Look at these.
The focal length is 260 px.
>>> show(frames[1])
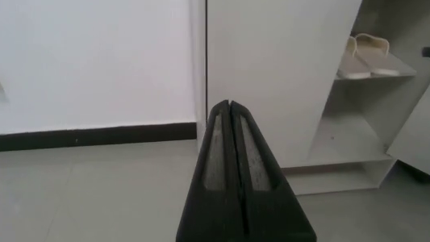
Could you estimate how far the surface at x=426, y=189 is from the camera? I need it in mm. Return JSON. {"result_mm": 856}
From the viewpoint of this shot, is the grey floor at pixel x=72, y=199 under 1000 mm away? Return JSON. {"result": true}
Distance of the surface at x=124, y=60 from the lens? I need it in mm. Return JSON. {"result_mm": 743}
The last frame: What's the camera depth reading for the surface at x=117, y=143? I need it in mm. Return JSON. {"result_mm": 905}
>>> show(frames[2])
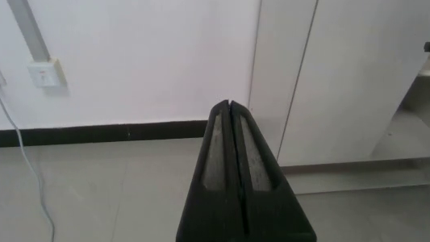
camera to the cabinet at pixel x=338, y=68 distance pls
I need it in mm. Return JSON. {"result_mm": 531}
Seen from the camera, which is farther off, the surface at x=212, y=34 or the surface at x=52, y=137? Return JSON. {"result": "surface at x=52, y=137"}
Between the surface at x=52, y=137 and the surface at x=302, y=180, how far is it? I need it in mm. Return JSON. {"result_mm": 831}
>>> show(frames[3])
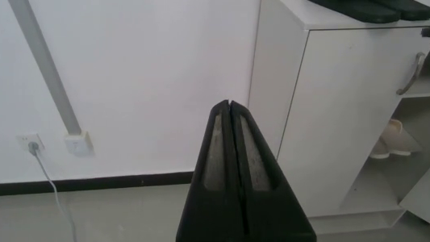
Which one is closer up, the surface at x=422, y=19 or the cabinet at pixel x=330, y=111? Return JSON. {"result": "surface at x=422, y=19"}
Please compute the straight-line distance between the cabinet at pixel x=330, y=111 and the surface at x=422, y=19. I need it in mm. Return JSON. {"result_mm": 233}
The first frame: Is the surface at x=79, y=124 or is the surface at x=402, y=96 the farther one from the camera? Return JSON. {"result": "surface at x=79, y=124"}
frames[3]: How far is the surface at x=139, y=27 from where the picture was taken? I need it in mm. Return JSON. {"result_mm": 720}
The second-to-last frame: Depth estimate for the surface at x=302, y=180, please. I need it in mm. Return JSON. {"result_mm": 830}
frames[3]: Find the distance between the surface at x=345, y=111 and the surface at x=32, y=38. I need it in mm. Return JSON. {"result_mm": 817}
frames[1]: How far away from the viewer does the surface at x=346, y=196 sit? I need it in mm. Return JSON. {"result_mm": 825}
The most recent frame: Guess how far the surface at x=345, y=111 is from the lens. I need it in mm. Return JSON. {"result_mm": 610}
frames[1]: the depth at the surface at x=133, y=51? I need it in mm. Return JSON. {"result_mm": 732}
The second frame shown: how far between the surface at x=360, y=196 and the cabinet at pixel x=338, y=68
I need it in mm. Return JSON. {"result_mm": 508}
